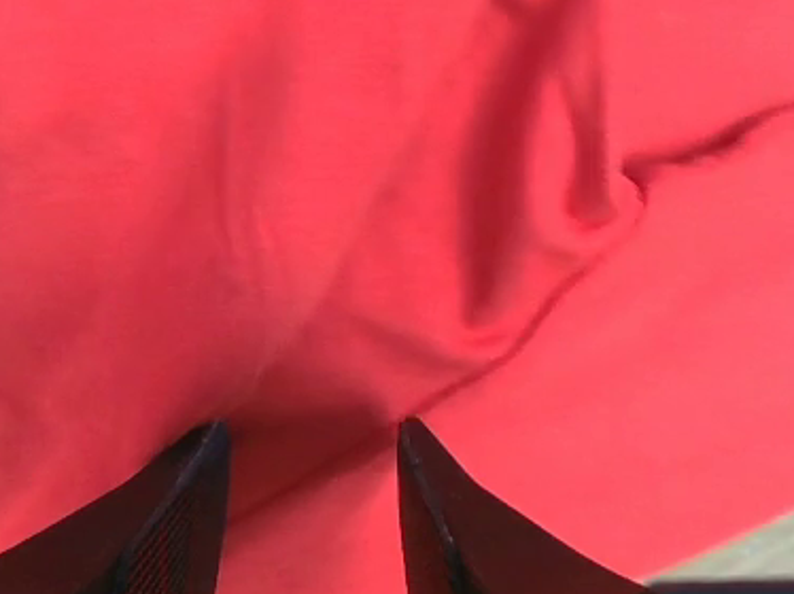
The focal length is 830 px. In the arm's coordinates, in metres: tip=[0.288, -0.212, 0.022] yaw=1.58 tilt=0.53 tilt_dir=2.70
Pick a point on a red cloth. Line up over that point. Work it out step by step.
Red cloth: at (90, 134)
Going straight down, the gripper lands at: (302, 423)
Error right in the image ≈ -0.032 m
Error up in the image ≈ 0.054 m
Image right, in the arm's axes = (cos(yaw), sin(yaw)) = (cos(1.58), sin(1.58)) = (-0.009, 1.000)
Image up, in the arm's axes = (-sin(yaw), cos(yaw)) = (-1.000, -0.009)
Move = error right * image right + error up * image up = -0.032 * (-0.009, 1.000) + 0.054 * (-1.000, -0.009) = (-0.054, -0.032) m
Goal = tip + move = (0.288, -0.212) + (-0.054, -0.032) = (0.234, -0.244) m
Distance to move = sqrt((-0.054)^2 + (-0.032)^2) = 0.063 m
Lined up before the move (within 0.02 m)? 0.063 >= 0.02, so no
